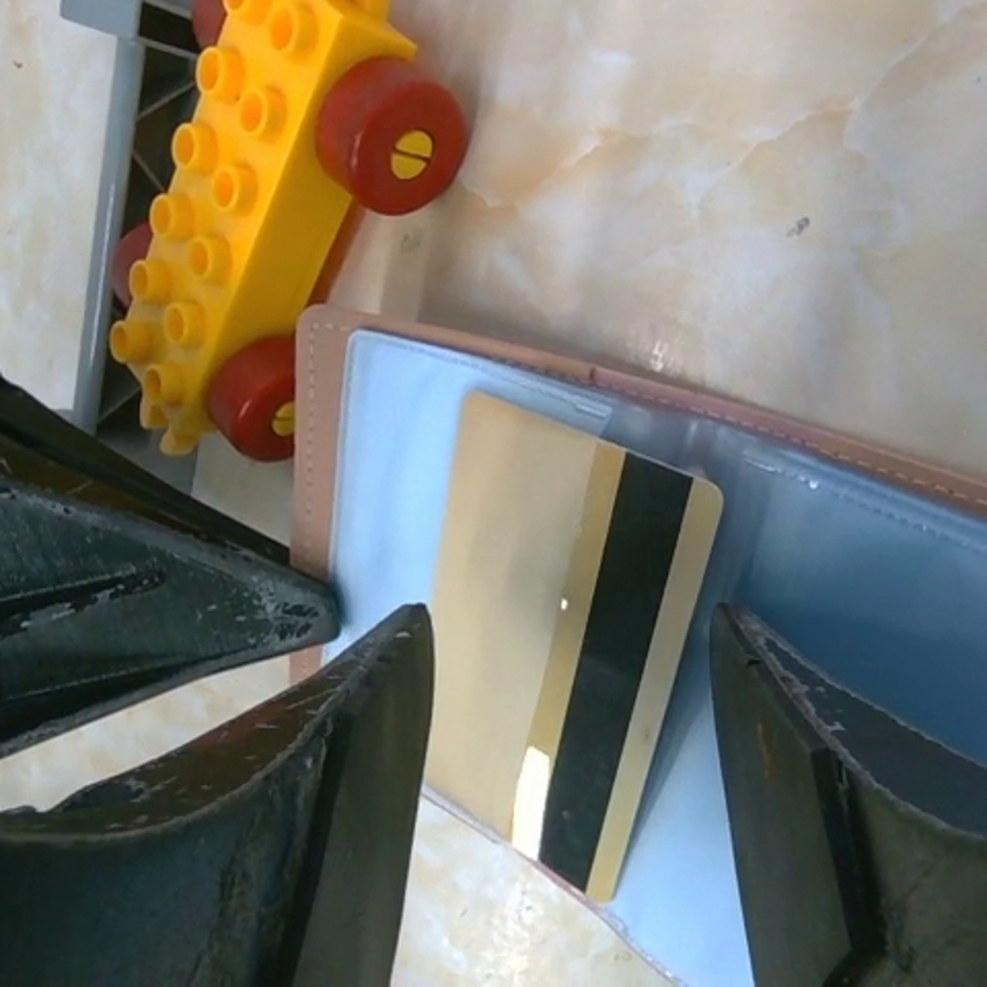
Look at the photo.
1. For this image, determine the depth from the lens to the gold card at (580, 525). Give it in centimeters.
about 15.0 centimeters
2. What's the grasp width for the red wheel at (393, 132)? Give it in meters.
about 0.027 meters
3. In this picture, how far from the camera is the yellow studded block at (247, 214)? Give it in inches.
about 6.9 inches
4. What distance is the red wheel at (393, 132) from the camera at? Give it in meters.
about 0.163 meters
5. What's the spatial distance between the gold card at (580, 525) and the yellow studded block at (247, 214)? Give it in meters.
about 0.093 meters
